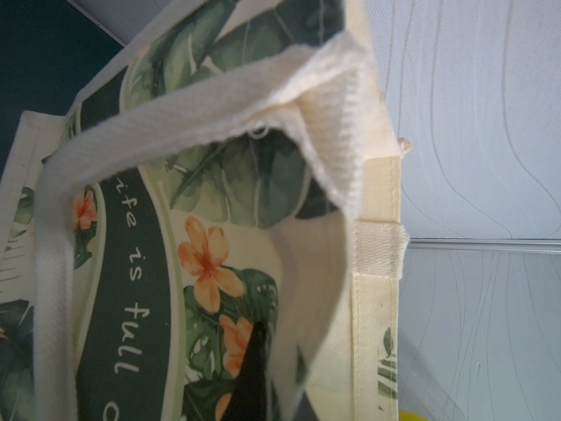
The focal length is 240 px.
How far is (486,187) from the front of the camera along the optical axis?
18.16 inches

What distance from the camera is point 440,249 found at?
0.85m

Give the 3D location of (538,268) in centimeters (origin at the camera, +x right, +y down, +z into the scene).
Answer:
(73.0, 15.3, 72.0)

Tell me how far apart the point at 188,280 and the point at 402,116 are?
1.082ft

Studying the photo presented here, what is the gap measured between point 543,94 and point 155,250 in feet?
1.29

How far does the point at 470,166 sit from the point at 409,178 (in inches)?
3.62

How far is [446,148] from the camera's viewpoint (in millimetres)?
370

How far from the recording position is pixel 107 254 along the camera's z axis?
0.11 meters

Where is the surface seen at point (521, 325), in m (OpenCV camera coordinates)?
(0.663, 0.297, 0.702)

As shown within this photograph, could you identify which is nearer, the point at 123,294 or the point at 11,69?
the point at 123,294

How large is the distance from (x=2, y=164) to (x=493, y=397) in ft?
3.51

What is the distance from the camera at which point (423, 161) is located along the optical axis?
0.41 m

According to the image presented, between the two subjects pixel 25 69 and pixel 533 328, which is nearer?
pixel 25 69

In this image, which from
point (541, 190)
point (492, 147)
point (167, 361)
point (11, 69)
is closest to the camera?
point (167, 361)

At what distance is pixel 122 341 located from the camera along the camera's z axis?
0.10m

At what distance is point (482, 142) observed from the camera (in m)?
0.35

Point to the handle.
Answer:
(187, 106)

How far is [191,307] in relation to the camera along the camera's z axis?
0.09 meters
